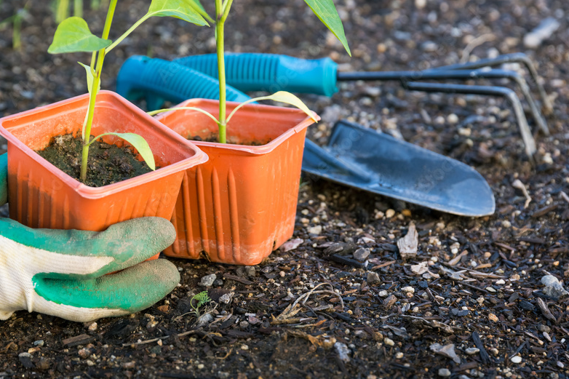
Q1. What is the direct line distance between the blue ribbed tool handle located at (269, 72) and the garden trowel located at (340, 152)? Use centimetres. Just the number.
A1. 9

Q2. which one closer to camera, the garden trowel or the orange plastic pot located at (73, 196)?
A2. orange plastic pot

Q3. What's the camera depth reading for the pot rim located at (110, 188)? Use centimetres. Just the number.
A3. 48

Q4. Determine whether the blue ribbed tool handle located at (269, 72) is narrower than 5.2 centimeters.
A4. Yes.

